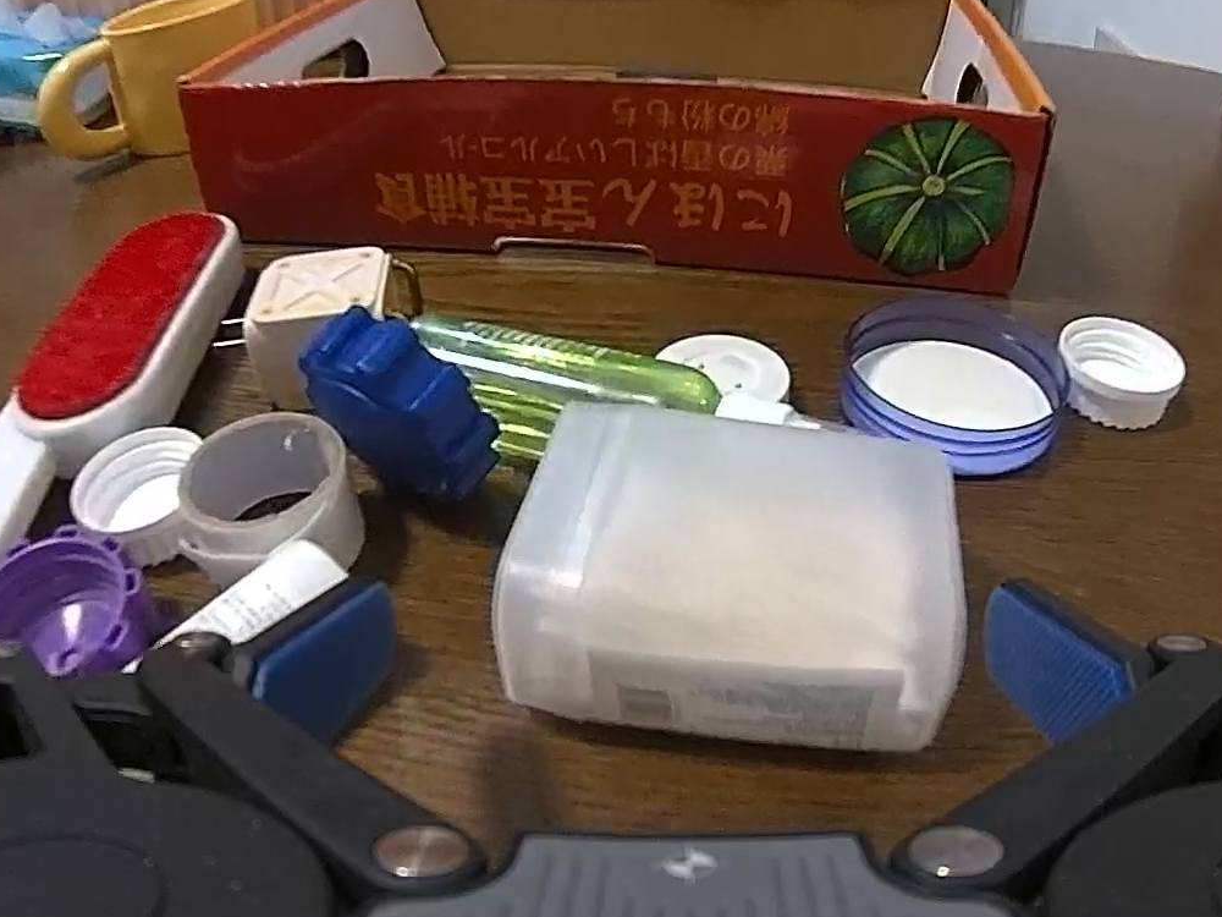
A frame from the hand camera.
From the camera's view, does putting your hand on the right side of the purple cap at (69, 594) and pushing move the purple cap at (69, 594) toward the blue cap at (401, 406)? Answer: No
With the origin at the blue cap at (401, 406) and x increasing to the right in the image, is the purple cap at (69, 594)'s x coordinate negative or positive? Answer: Negative
